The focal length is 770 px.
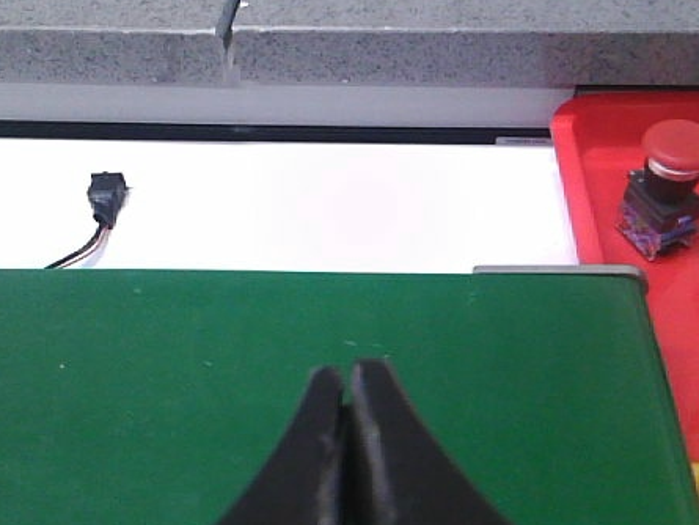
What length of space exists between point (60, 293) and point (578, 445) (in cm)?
23.6

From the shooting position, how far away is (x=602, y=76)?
46.7 cm

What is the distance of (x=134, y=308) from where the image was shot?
35.4 cm

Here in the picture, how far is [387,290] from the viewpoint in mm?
356

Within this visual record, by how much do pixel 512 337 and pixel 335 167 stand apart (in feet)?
0.712

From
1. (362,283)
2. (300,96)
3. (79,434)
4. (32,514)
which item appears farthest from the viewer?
(300,96)

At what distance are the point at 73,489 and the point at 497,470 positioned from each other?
0.161 m

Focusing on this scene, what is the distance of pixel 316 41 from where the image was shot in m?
0.460

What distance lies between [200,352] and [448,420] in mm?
110

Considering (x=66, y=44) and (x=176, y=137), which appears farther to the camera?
(x=176, y=137)

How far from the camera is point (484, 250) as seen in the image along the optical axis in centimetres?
46.3

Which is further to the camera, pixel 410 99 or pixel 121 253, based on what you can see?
pixel 410 99

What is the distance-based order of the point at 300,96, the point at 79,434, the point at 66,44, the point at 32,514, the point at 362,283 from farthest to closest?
the point at 300,96
the point at 66,44
the point at 362,283
the point at 79,434
the point at 32,514

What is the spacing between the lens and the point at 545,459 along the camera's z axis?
0.992ft

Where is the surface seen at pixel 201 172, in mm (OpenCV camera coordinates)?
(-99, -61, 516)

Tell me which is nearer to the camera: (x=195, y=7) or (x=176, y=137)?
(x=195, y=7)

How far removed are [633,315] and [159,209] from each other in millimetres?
294

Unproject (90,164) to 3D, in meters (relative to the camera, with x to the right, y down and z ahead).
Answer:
(-0.177, -0.067, 0.526)

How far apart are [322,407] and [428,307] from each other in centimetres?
25.4

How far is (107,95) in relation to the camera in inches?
20.50

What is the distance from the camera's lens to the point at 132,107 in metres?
0.529

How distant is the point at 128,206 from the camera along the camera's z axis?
19.57 inches

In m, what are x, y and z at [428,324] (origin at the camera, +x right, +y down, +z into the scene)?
(0.035, 0.027, 0.343)
